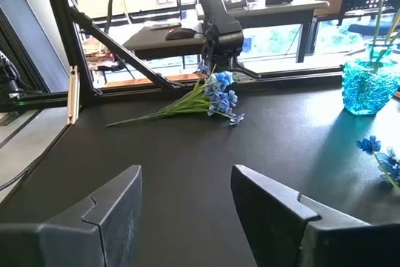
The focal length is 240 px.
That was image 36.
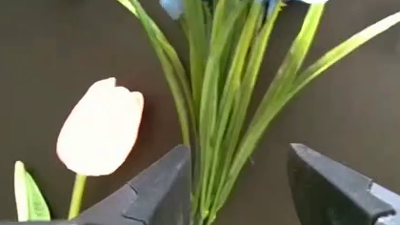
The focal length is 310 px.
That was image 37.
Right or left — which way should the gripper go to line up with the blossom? left
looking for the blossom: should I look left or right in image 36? right
